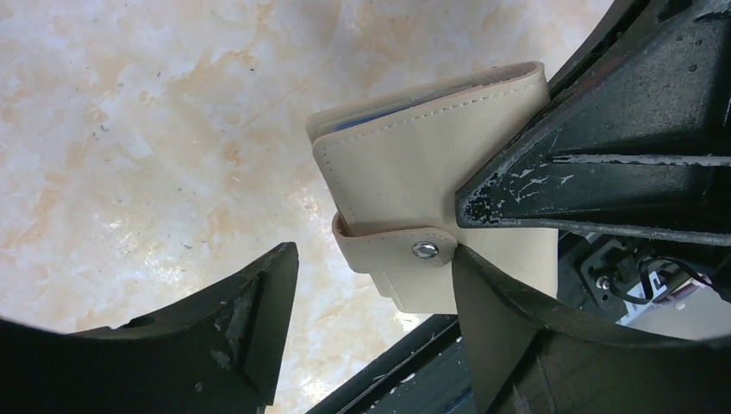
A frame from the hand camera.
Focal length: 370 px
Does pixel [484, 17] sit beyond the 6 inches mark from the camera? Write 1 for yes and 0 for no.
1
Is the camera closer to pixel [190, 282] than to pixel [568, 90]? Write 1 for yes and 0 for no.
0
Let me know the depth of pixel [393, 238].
about 5.5 inches
